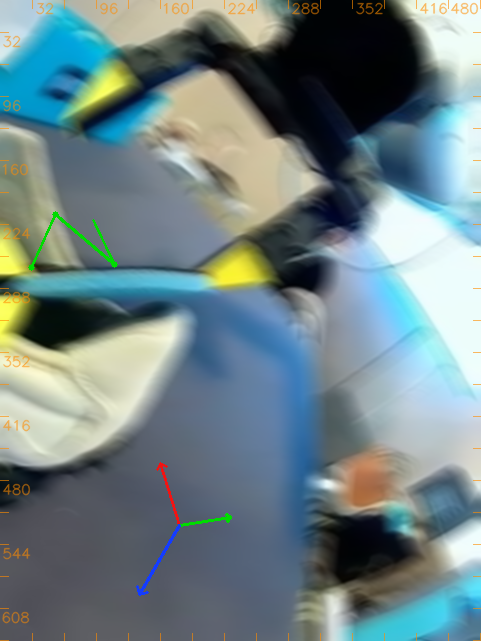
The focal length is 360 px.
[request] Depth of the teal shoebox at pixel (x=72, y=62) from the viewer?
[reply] 33 centimeters
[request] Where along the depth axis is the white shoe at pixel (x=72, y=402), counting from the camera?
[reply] 11 centimeters
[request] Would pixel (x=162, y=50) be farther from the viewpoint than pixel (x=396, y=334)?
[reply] No
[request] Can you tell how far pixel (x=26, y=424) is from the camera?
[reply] 11 centimeters
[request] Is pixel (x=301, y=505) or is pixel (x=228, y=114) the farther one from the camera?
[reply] Pixel (x=228, y=114)
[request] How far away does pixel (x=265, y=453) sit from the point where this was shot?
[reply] 40 centimeters
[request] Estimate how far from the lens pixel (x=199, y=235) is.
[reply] 70 centimeters
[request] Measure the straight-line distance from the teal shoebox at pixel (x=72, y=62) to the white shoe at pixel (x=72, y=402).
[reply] 44 centimeters
